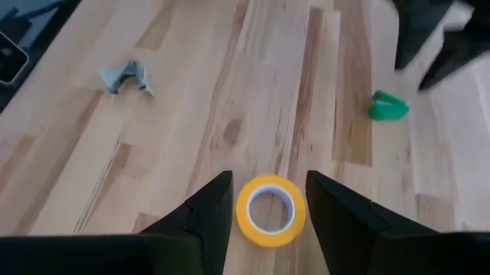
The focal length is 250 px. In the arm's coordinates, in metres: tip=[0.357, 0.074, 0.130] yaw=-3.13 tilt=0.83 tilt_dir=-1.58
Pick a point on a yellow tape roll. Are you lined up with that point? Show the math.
Yellow tape roll: pixel (269, 210)
Where the gripper would land if lowered vertically: (258, 225)
Error right in the image ≈ 0.011 m
Error up in the image ≈ 0.014 m
Image right, in the arm's axes = (cos(yaw), sin(yaw)) = (cos(-3.13), sin(-3.13)) = (-1.000, -0.012)
Image up, in the arm's axes = (-sin(yaw), cos(yaw)) = (0.012, -1.000)
Move = error right · image right + error up · image up = 0.011 · (-1.000, -0.012) + 0.014 · (0.012, -1.000) = (-0.011, -0.014) m
Goal = tip + move = (0.357, 0.074) + (-0.011, -0.014) = (0.346, 0.060) m
Distance to move = √((-0.011)² + (-0.014)²) = 0.018 m
Lined up (within 0.02 m)? 0.018 < 0.02, so yes
